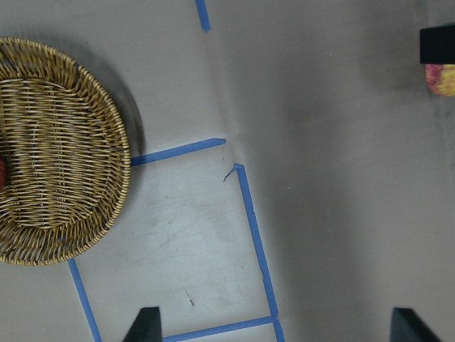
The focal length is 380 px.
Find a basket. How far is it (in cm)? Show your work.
Pixel: (52, 121)
Endpoints: (53, 49), (53, 262)
Size in pixels = 262 − 49 = 213 px
Actual size ≈ 23.3 cm
Distance from the camera = focal length × actual size / size in pixels = 380 × 23.3 / 213 = 41.6 cm
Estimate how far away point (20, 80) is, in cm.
42.4
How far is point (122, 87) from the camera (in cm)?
42.9
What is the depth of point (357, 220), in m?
0.45
